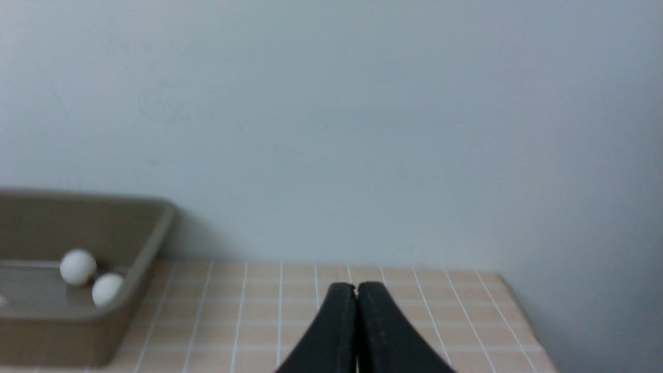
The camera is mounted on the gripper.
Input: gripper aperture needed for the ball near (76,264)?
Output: 4.0 centimetres
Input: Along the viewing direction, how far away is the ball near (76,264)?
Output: 57.2 centimetres
